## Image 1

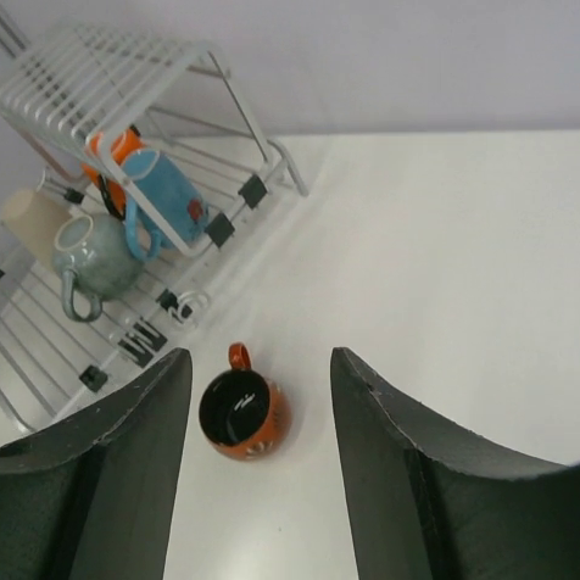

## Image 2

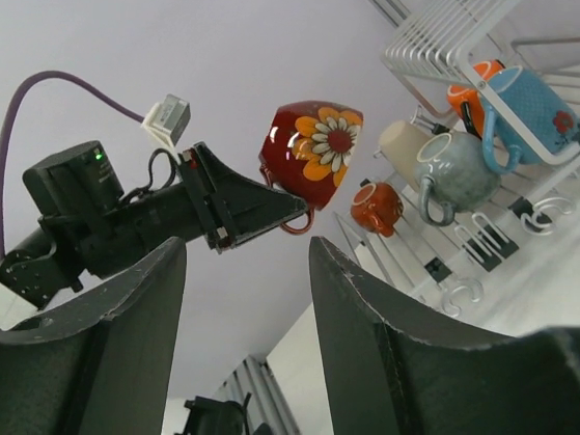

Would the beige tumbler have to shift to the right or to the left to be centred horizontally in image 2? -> left
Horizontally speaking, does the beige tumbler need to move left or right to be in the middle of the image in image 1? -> right
